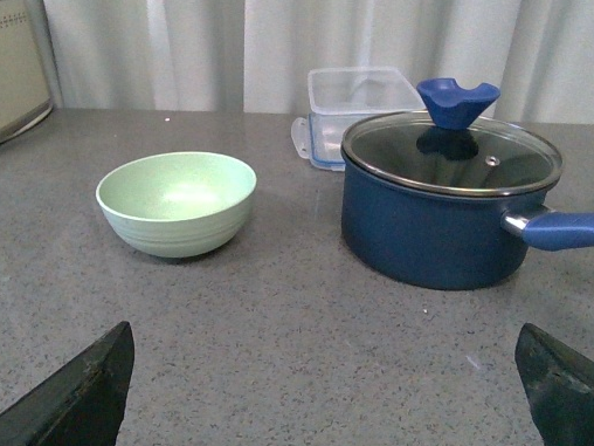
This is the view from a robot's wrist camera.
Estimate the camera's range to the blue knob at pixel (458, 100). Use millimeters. 347 millimeters
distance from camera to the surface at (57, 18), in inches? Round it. 27 inches
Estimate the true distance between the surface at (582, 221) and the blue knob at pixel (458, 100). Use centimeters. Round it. 12 centimeters
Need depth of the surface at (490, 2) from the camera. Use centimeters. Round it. 65 centimeters
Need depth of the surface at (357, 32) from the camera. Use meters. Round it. 0.70 meters
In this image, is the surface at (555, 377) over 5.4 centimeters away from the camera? yep
